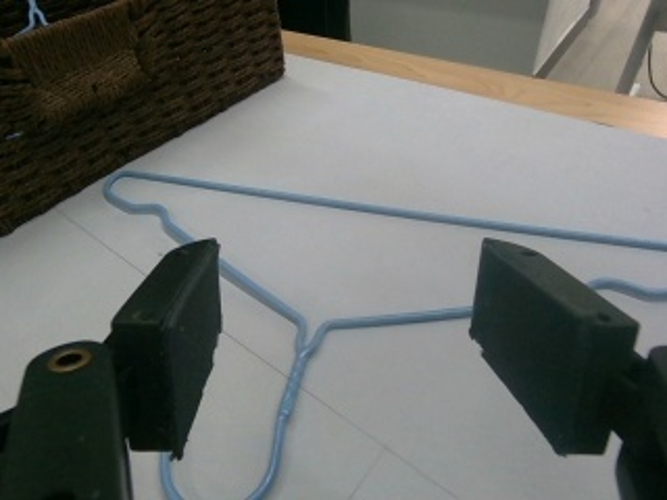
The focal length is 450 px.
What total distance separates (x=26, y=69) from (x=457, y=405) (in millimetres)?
309

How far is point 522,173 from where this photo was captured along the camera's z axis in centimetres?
31.2

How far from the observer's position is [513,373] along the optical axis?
9.0 cm

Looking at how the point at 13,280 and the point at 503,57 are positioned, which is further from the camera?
the point at 503,57

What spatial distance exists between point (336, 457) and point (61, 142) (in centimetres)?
28.2

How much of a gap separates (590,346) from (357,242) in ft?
0.681

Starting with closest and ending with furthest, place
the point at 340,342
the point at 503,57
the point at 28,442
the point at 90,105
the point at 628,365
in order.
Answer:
the point at 28,442 → the point at 628,365 → the point at 340,342 → the point at 90,105 → the point at 503,57

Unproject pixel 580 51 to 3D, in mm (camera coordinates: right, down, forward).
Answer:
(1012, -819, 1910)

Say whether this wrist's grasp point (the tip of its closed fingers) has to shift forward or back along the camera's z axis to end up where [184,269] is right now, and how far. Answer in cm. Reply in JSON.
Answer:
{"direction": "back", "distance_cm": 2.7}

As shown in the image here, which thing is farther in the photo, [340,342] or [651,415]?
[340,342]

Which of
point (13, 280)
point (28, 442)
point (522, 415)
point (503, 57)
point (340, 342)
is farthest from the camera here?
point (503, 57)

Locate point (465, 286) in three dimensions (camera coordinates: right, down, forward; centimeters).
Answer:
(7.0, 2.0, 24.7)

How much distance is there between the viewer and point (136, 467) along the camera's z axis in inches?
7.32

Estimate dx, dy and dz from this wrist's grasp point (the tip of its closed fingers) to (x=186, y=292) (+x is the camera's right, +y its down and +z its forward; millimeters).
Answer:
(-28, 1, -33)

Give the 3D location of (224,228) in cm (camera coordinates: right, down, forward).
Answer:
(-7.2, -1.4, 29.3)

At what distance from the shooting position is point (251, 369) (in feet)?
0.712

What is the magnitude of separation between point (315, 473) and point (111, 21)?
0.305m

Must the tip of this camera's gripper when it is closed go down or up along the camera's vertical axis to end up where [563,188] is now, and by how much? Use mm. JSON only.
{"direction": "up", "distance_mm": 46}

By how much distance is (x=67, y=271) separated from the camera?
0.273 metres

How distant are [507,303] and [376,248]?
18.0cm

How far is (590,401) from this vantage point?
0.239 ft

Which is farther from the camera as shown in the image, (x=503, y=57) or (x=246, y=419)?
(x=503, y=57)

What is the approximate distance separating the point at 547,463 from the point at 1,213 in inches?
13.56

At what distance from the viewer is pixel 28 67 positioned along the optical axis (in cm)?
26.7

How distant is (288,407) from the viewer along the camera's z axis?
0.201m

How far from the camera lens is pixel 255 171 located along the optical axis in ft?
1.101

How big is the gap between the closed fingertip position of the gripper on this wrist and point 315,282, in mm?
144
